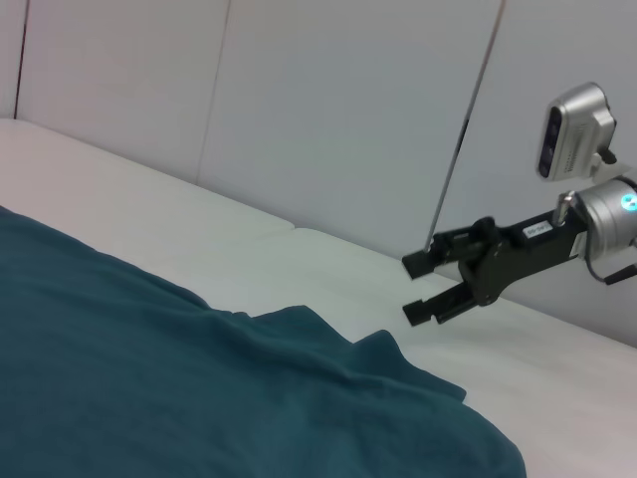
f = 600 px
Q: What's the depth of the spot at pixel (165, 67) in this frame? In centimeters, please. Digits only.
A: 96.6
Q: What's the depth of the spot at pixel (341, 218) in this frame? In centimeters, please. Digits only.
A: 88.5
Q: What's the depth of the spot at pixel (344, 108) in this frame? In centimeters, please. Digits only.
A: 85.4
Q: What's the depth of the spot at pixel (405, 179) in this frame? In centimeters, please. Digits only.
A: 83.6
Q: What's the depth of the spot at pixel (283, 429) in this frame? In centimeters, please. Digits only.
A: 37.9
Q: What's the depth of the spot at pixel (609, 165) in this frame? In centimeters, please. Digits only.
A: 55.7
